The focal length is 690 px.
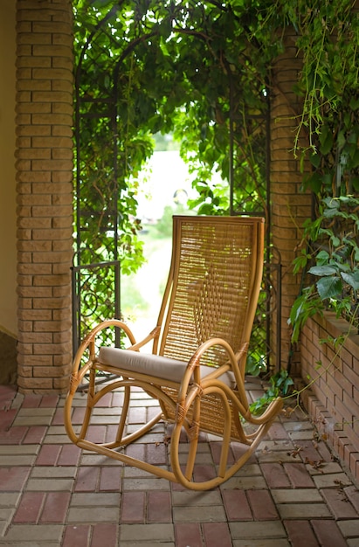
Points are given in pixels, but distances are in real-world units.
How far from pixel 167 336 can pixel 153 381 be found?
70 cm

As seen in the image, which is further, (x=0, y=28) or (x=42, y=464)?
(x=0, y=28)

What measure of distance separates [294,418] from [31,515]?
171 centimetres

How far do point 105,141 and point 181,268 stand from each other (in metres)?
1.26

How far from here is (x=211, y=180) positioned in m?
5.09

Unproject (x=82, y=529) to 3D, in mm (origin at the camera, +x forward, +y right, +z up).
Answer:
(2846, -399, -1052)

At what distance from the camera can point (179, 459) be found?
3535 millimetres

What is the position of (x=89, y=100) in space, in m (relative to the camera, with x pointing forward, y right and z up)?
(4.51, -0.59, 1.13)

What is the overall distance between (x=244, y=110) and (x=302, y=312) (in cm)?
147

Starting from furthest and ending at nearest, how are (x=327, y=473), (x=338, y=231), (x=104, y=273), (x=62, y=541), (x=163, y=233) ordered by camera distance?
(x=163, y=233), (x=104, y=273), (x=338, y=231), (x=327, y=473), (x=62, y=541)

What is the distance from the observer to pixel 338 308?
3.45 m

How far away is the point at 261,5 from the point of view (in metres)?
4.22

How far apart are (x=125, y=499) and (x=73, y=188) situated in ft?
7.31

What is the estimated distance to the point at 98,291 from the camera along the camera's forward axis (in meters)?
4.82

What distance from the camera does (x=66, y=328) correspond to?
14.7 ft

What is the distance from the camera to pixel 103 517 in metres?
2.94

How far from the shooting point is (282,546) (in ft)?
8.91

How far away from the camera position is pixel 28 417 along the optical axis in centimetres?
410

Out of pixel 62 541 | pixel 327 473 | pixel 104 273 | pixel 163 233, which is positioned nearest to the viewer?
pixel 62 541

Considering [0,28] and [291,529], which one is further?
[0,28]

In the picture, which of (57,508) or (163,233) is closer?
(57,508)

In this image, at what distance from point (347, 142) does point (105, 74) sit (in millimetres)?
1714

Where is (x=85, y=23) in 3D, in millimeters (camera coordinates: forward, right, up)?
(4395, -600, 1590)
